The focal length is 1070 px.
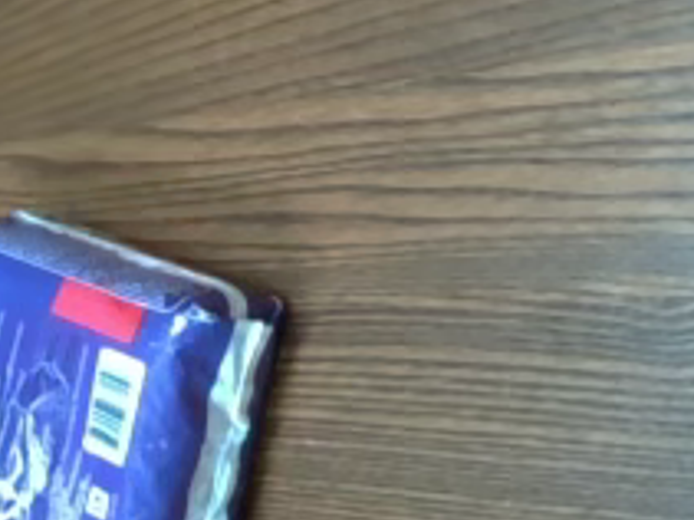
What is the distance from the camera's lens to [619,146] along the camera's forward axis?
31.0cm

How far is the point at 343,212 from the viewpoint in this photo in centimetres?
36.2

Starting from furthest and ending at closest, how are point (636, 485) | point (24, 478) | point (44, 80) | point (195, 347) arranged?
point (44, 80) → point (24, 478) → point (195, 347) → point (636, 485)

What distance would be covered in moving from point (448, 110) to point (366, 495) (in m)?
0.13

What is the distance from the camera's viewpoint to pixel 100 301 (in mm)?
349

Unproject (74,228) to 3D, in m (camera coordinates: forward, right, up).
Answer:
(0.406, -0.102, 0.013)

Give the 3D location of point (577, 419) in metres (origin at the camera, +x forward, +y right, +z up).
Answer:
(0.320, 0.068, -0.046)

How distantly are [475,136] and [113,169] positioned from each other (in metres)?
0.16

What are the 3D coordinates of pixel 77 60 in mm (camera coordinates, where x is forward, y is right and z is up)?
(431, -109, 81)

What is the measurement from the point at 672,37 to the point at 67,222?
0.25 m

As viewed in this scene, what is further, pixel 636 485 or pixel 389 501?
pixel 389 501

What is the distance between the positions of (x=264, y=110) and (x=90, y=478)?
13.5 centimetres

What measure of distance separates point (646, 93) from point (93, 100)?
0.734 ft

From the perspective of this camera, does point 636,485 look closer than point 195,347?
Yes

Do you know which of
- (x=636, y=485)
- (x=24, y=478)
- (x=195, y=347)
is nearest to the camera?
(x=636, y=485)

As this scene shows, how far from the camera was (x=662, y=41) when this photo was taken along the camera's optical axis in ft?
0.99

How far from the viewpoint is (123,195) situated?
418 millimetres

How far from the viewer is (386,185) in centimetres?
35.3

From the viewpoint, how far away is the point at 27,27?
1.465 ft

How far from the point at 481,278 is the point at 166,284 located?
0.335 ft

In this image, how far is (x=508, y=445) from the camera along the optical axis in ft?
1.09

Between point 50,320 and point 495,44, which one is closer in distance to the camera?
point 495,44

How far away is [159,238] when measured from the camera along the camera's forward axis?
1.336ft
